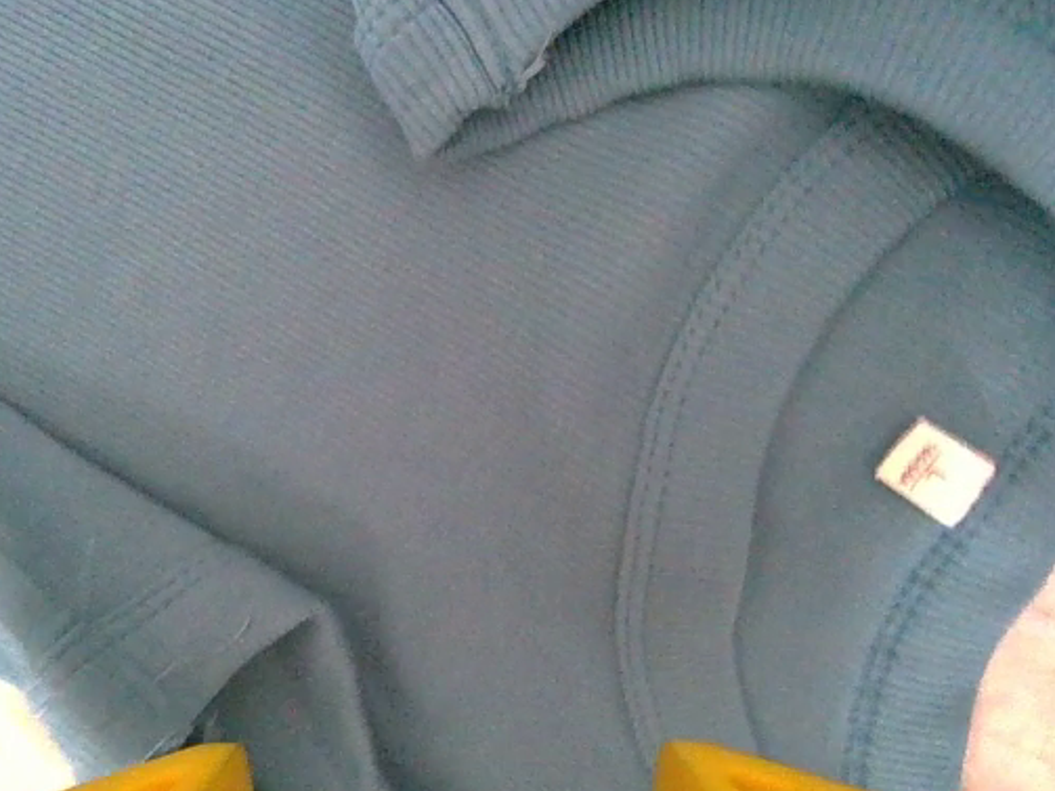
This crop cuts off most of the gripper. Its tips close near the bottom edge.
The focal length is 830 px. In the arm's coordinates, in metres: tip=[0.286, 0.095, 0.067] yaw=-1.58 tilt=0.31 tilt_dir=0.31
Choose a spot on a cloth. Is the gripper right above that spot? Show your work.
Cloth: at (374, 378)
Where the gripper would land: (480, 618)
Error right in the image ~ -0.018 m
Error up in the image ~ 0.044 m
Image right, in the arm's axes = (cos(yaw), sin(yaw)) = (cos(-1.58), sin(-1.58)) = (-0.009, -1.000)
Image up, in the arm's axes = (-sin(yaw), cos(yaw)) = (1.000, -0.009)
Move = error right * image right + error up * image up = -0.018 * (-0.009, -1.000) + 0.044 * (1.000, -0.009) = (0.044, 0.018) m
Goal = tip + move = (0.286, 0.095) + (0.044, 0.018) = (0.330, 0.113) m
Distance to move = sqrt(0.044**2 + 0.018**2) = 0.048 m
Lined up (within 0.02 m)? 0.048 >= 0.02, so no
